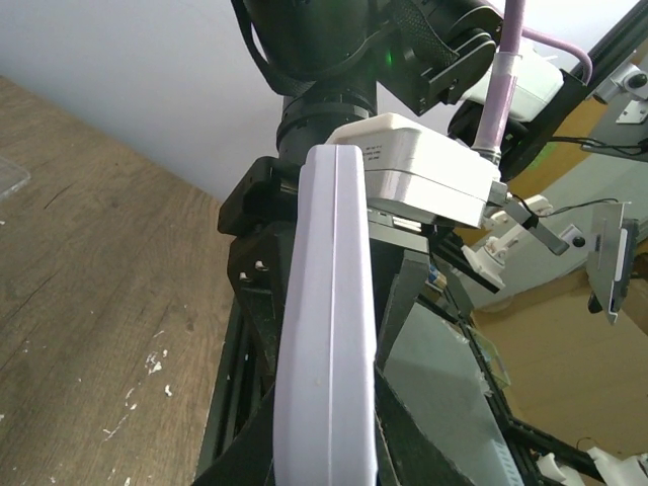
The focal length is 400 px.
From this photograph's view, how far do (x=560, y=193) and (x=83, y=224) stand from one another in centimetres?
312.4

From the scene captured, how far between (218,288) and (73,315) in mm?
189

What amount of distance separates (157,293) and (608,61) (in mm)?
786

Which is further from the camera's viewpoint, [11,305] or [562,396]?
[562,396]

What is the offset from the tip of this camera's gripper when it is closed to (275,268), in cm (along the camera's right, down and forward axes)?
(-2.2, -2.5, 7.0)

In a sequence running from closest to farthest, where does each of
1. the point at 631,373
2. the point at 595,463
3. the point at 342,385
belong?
the point at 342,385, the point at 595,463, the point at 631,373

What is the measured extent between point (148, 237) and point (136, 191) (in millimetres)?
100

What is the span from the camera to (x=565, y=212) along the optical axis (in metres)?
0.86

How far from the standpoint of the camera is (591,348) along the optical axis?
288.1cm

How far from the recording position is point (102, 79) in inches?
25.64

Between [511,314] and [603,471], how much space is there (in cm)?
289.2

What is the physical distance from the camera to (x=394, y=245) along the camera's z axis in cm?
18.8

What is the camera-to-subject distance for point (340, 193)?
0.289ft

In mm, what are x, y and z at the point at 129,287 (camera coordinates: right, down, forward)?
(-228, 46, 451)

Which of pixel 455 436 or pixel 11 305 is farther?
pixel 455 436

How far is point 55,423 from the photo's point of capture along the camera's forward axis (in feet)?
1.01

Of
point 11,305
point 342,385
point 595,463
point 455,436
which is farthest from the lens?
point 595,463

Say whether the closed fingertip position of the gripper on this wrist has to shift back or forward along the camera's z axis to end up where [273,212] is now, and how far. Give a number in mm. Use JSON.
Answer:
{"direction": "forward", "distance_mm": 86}

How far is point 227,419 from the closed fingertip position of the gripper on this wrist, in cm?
36.0

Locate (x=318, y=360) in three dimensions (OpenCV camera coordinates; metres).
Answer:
(-0.002, 0.018, 0.063)

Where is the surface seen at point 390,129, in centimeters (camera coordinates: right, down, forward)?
(1.9, -3.6, 12.2)

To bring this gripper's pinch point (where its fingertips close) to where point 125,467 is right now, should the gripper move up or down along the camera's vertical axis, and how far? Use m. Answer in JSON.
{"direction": "down", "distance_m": 0.144}

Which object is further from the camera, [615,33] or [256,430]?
[615,33]

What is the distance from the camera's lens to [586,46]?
667 mm

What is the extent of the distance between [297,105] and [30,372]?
312 millimetres

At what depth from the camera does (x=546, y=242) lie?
818mm

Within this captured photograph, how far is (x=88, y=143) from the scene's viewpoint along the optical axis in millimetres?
600
